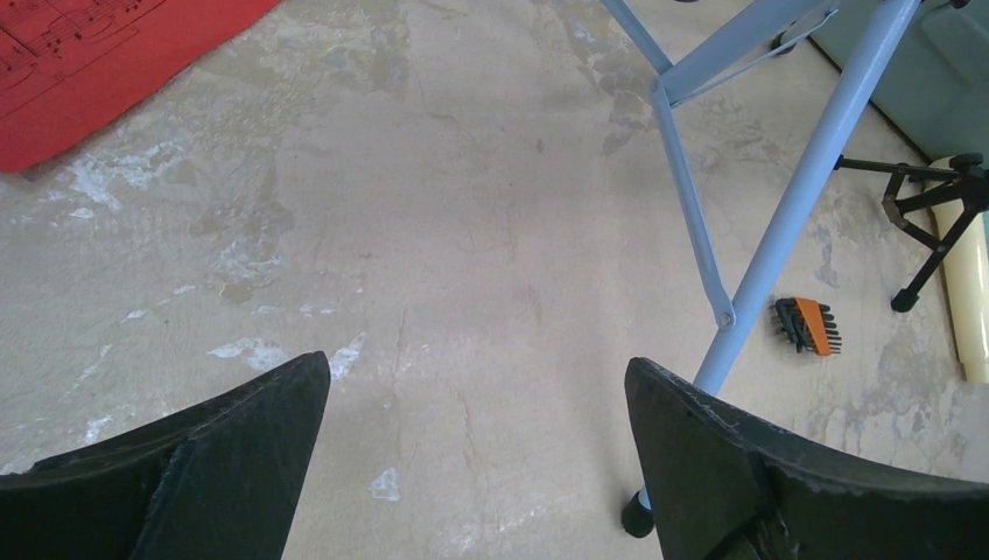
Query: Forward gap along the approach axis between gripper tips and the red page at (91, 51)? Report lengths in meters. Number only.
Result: 0.167
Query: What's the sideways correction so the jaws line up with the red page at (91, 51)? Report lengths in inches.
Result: 7.7 to the left
